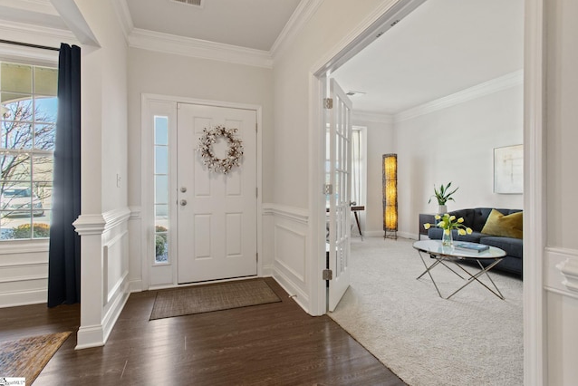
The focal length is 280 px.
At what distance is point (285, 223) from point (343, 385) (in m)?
1.79

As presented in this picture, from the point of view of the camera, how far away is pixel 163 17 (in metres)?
2.82

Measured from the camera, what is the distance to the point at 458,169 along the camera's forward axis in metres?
5.27

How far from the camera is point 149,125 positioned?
3137mm

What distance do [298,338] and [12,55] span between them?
3.71 metres

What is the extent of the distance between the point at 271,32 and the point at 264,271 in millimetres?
2845

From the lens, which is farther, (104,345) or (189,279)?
(189,279)

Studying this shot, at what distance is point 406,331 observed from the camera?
221 cm

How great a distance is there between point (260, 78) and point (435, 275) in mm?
3414

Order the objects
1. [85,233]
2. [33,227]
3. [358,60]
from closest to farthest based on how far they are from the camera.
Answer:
[85,233] < [33,227] < [358,60]

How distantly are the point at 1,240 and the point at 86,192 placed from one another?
5.14 feet

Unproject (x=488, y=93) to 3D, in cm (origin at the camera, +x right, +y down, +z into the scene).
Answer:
(335, -167, 467)

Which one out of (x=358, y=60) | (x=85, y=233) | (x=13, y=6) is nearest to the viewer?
(x=85, y=233)

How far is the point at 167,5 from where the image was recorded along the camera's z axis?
2.63 metres

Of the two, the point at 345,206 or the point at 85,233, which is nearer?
the point at 85,233

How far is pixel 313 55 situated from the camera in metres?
2.54

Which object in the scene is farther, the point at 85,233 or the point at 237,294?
the point at 237,294

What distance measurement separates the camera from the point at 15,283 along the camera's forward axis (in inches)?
106

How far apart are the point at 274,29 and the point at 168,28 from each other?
3.76 feet

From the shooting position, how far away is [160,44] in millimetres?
3163

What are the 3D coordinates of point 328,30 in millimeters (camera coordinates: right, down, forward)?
(328, -1354, 2316)

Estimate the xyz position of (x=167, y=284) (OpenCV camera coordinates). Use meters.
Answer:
(-1.41, 1.06, 3.21)

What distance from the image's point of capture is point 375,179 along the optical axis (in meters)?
6.59
